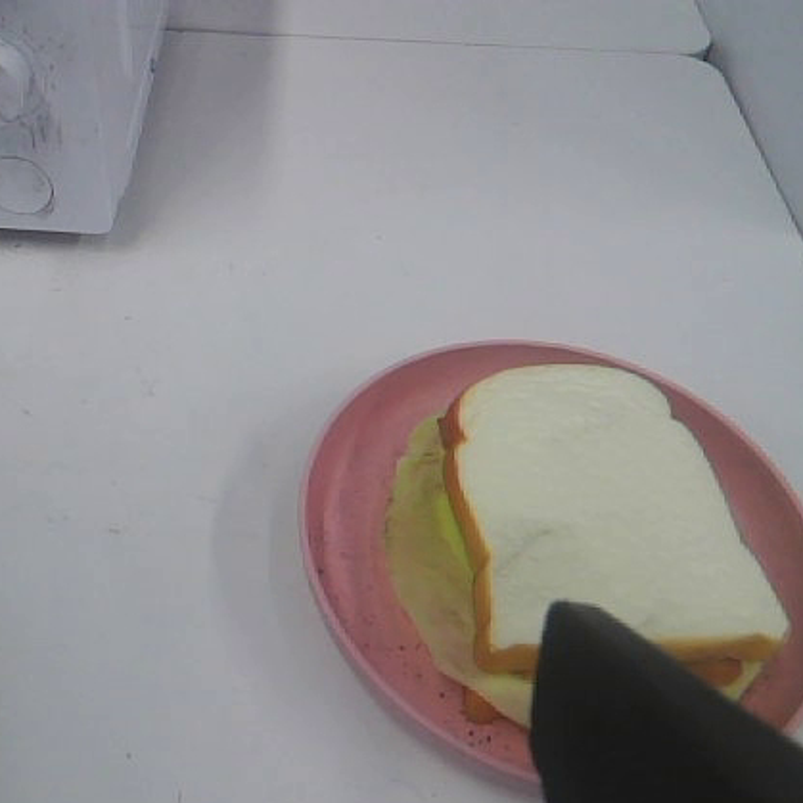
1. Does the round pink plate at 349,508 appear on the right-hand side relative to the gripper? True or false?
True.
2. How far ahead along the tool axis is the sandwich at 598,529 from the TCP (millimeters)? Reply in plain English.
For the fingertips to be even with the sandwich at 598,529, the arm must advance 216 millimeters.
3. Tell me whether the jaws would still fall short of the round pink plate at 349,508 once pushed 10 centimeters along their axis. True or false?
True.
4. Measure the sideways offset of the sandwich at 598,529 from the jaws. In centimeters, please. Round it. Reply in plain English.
For the fingers to line up with the sandwich at 598,529, the hand should shift 13 centimeters right.
